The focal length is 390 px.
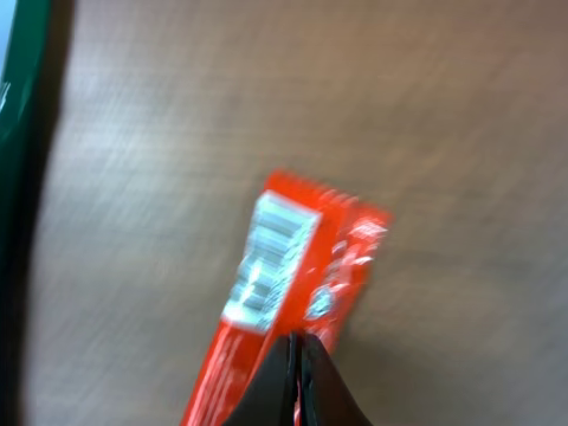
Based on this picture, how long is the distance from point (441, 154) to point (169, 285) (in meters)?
0.083

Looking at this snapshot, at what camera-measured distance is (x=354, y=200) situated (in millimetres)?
103

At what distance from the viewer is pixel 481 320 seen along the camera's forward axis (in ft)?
0.325

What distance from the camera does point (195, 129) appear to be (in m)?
0.109

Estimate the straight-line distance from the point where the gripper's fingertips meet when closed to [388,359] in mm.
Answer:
27

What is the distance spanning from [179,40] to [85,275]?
0.239 ft

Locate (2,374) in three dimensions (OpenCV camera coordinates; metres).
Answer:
(-0.084, 0.049, 0.117)

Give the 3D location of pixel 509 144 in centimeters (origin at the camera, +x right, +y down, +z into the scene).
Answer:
(5.9, -1.8, 9.8)

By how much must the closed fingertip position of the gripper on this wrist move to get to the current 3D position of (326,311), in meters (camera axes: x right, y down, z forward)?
(0.008, -0.009, 0.005)

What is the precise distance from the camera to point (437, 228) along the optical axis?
0.330 feet

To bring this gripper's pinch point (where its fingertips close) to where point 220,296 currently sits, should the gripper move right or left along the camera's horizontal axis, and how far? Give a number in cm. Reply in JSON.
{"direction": "left", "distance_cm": 2.1}

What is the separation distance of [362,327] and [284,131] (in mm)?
57

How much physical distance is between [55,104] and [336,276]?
96 mm

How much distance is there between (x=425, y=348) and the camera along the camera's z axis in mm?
101

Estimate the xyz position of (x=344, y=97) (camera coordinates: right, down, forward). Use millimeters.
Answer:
(17, -31, 104)

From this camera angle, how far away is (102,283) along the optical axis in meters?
0.113

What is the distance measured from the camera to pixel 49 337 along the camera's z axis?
115mm

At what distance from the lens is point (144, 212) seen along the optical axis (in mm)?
111

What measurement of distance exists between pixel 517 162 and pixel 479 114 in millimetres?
16

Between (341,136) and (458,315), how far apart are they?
0.057 m

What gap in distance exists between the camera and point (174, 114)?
0.110 metres

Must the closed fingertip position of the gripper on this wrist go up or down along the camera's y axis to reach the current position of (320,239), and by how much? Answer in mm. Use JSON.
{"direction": "up", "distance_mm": 28}
